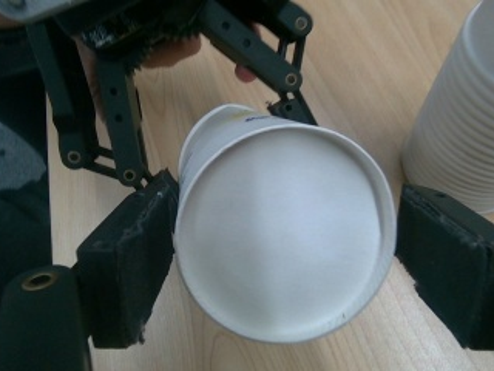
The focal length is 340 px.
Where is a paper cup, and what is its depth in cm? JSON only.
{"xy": [284, 235], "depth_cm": 7.9}
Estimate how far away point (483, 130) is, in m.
0.14
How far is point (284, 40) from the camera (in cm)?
14.2
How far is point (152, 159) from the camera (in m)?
0.26
